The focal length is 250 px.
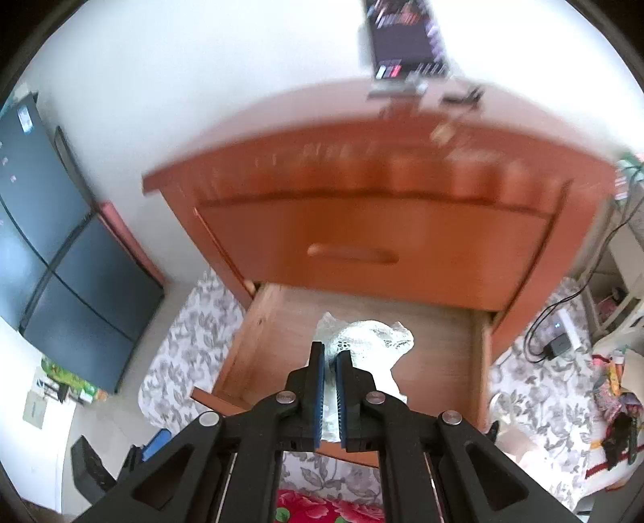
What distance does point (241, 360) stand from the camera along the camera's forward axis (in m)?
0.358

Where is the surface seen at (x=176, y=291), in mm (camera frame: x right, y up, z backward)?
(-1027, -69, -1481)

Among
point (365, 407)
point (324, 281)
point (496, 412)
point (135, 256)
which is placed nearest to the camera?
point (365, 407)

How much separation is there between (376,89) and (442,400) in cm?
39.3

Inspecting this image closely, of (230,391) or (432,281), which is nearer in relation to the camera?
(432,281)

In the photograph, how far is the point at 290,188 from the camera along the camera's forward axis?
0.684 ft

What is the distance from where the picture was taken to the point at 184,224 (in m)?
0.291

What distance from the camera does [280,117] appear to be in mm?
177

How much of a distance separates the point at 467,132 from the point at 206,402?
36.8cm

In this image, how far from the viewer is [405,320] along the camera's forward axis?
0.383m

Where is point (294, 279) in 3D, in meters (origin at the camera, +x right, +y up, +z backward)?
(-0.042, 0.003, -0.329)

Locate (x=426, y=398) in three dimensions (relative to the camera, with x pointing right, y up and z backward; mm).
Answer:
(141, -165, -301)

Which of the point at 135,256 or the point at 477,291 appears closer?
the point at 477,291

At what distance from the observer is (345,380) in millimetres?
88

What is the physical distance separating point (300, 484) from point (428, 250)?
1.627ft

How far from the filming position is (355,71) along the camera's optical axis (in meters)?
0.363

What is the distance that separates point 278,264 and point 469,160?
0.801 feet

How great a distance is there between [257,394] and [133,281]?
1.388m

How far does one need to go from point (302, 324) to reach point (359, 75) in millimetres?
506

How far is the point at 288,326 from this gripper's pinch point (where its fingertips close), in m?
0.304

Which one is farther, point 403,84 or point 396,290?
point 396,290

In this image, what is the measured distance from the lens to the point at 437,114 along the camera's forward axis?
0.362 ft

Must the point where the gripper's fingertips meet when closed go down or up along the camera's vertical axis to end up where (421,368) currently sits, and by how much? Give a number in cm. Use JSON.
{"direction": "down", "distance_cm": 9.1}

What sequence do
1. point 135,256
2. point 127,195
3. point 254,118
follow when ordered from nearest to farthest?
point 254,118
point 127,195
point 135,256

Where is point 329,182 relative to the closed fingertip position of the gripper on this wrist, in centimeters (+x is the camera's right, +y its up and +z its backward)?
(0.1, 11.9, -6.3)

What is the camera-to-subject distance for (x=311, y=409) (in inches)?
2.92

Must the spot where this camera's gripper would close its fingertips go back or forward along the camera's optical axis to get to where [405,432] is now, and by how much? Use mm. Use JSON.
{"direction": "back", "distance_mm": 71}
